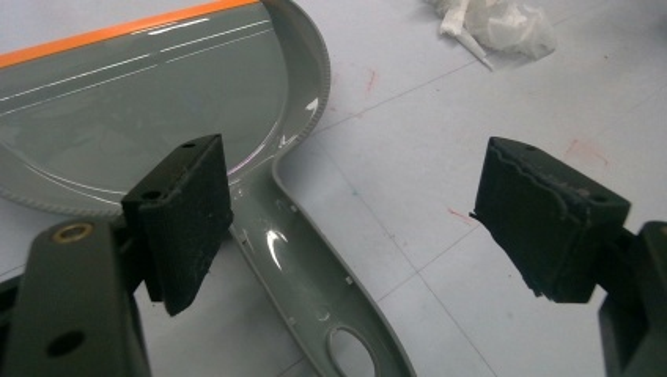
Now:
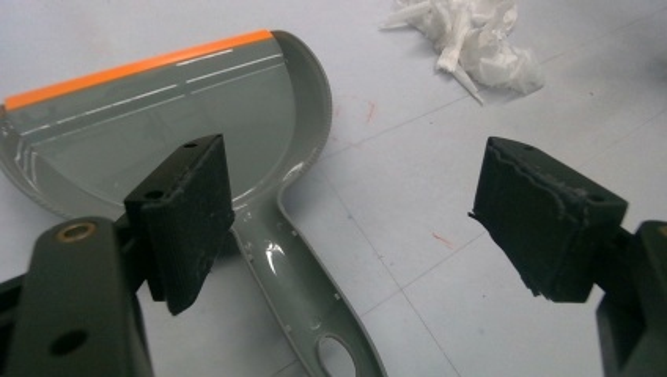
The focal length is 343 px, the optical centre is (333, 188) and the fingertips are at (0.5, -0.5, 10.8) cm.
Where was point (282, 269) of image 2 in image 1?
[281, 252]
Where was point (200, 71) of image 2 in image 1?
[177, 39]
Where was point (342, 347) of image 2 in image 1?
[357, 341]
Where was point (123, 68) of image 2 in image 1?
[88, 34]
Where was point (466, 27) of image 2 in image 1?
out of view
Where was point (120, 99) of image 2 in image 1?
[86, 69]
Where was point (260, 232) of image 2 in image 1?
[254, 211]
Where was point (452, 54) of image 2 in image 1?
[456, 16]
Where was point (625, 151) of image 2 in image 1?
[646, 116]
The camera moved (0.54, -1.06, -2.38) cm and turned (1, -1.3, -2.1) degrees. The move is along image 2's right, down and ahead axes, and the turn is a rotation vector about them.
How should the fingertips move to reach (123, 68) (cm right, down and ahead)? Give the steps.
Same point in image 1: (88, 34)
Lens distortion: small
Without the rotation = (88, 34) rotated by (-1, 1.3, 2.1) degrees = (107, 35)
Shift in y = 35 - 68 = -33 px
Pixels from centre = 35 - 188 = -153 px
Depth = (focal length * move down - pixels from centre * move ahead) / shift = (343 * (-1.06) - (-153) * (-2.38)) / (-33) = (-363.58 - 364.14) / (-33) = -727.72 / (-33) = 22.1 cm
Right of the camera: about -13.7 cm
Down from the camera: about -7.9 cm
From the fingertips = (right, down, depth) - fingertips = (-13.7, -7.9, 22.1) - (0.5, -0.5, 10.8) = (-14.2, -7.4, 11.3) cm
Between the fingers? no
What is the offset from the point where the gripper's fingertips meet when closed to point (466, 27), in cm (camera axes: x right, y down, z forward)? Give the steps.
Same point in image 1: out of view, so can't triangulate
Depth by eye: about 26.9 cm
Right of the camera: about 10.5 cm
Down from the camera: about -12.8 cm
From the fingertips = (right, down, depth) - fingertips = (10.5, -12.8, 26.9) - (0.5, -0.5, 10.8) = (10.0, -12.3, 16.1) cm
Between the fingers? no
